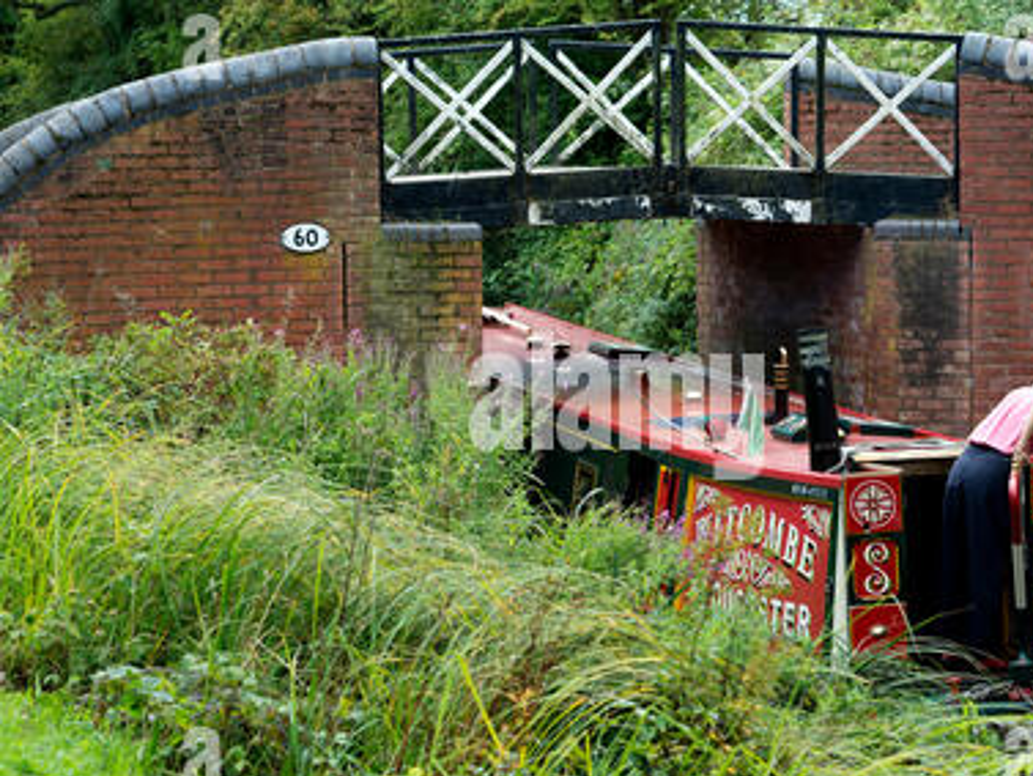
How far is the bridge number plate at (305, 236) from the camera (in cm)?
2196.9
